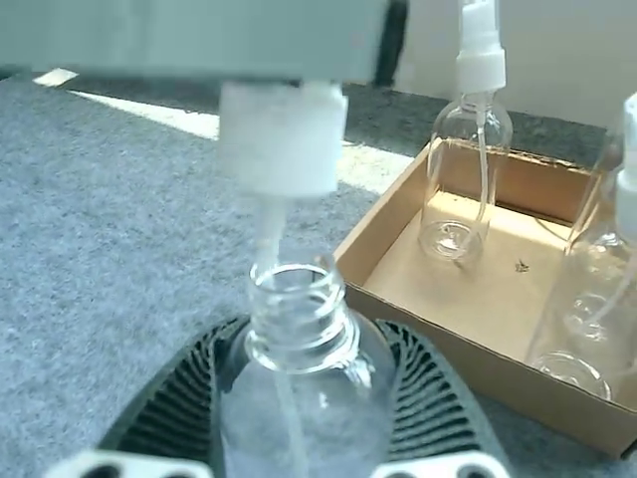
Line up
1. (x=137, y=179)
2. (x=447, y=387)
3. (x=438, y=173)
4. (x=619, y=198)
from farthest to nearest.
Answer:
1. (x=137, y=179)
2. (x=438, y=173)
3. (x=619, y=198)
4. (x=447, y=387)

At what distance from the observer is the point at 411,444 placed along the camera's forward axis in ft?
0.268

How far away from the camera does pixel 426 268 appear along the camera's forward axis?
0.904ft

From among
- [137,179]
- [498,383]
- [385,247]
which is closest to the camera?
[498,383]

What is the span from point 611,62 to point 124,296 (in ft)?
1.307

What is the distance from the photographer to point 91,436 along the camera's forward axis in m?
0.212

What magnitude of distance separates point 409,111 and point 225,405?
0.386 meters

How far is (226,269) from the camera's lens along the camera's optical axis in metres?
0.289

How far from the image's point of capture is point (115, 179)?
377mm

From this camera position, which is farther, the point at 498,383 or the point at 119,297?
the point at 119,297

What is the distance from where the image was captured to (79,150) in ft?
1.374

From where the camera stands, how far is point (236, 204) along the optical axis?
339mm

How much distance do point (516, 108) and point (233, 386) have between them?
0.403 m

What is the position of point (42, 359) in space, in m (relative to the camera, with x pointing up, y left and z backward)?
(-0.066, 0.157, -0.246)

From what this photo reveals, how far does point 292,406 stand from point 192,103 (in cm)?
44.3

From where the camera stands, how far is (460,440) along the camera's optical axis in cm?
8.0

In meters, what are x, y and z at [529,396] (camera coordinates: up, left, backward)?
(-0.068, -0.086, -0.195)

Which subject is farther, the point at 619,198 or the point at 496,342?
the point at 496,342

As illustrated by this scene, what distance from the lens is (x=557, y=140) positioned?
376mm

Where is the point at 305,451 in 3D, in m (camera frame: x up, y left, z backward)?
(-0.045, 0.005, -0.096)

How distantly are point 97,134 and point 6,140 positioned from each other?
9.4cm

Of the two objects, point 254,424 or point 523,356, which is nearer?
point 254,424

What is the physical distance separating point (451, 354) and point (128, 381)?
0.534 feet
